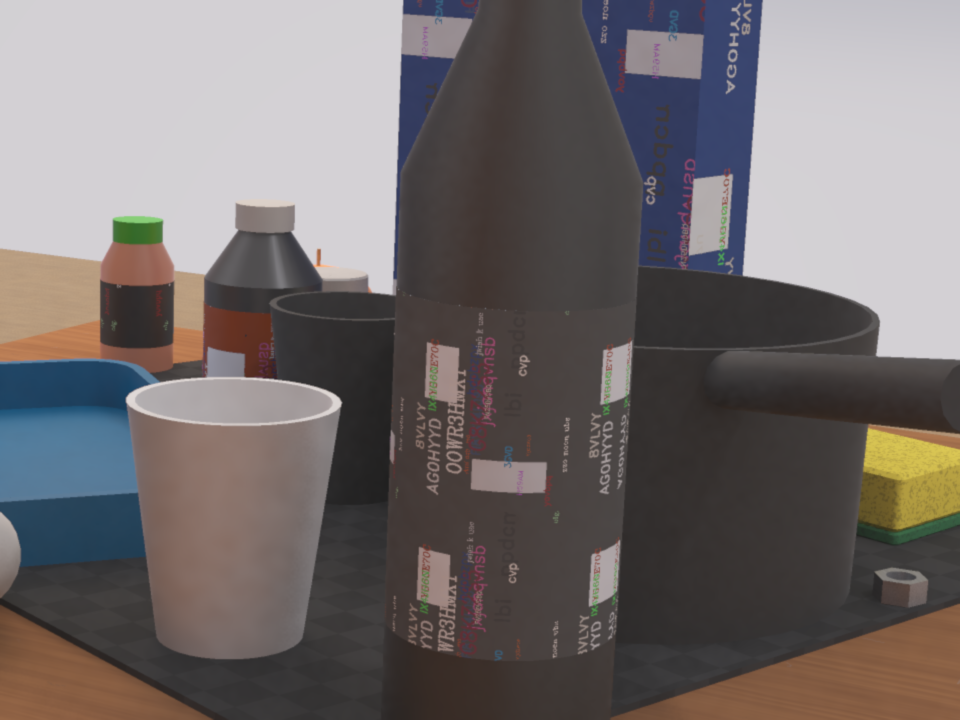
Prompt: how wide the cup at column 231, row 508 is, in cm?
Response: approx. 6.5 cm

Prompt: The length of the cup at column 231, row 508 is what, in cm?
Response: approx. 11.0 cm

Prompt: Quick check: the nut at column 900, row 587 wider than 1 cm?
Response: yes

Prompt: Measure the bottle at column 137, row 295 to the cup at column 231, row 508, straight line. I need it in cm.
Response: approx. 49.2 cm

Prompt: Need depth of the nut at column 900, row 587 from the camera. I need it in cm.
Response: approx. 79.9 cm

